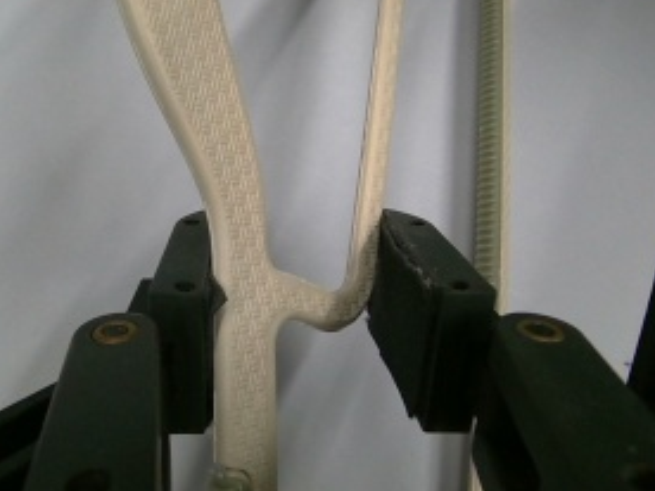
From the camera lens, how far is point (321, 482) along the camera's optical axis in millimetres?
115

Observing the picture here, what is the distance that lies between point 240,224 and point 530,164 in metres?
0.11

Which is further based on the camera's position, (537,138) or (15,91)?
(537,138)

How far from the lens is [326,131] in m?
0.14

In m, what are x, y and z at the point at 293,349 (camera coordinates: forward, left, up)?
(0.121, 0.008, -0.025)

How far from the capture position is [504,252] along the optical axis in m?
0.14

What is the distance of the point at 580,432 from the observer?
58 millimetres

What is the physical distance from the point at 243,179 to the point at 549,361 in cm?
5.0

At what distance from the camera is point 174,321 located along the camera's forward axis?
73mm

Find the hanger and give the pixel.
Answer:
(240, 207)

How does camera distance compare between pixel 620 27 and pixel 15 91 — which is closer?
pixel 15 91

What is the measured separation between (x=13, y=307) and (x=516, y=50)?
0.16 metres

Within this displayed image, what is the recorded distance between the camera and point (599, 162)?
0.558ft

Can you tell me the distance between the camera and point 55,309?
0.10 m

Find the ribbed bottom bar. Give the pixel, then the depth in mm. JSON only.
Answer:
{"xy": [490, 112], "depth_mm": 158}

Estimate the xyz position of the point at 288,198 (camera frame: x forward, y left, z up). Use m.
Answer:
(0.131, 0.010, 0.012)

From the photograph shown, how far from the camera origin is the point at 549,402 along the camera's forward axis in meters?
0.06
